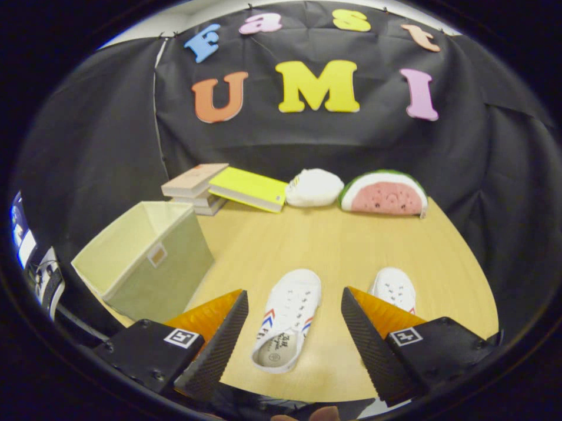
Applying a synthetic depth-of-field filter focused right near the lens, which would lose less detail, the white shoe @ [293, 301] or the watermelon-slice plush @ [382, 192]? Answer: the white shoe
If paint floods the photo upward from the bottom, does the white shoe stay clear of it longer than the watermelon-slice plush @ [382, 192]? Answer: no
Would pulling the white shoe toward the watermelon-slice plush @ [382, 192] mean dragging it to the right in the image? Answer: yes
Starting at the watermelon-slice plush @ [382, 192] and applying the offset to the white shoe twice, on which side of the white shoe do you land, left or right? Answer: left
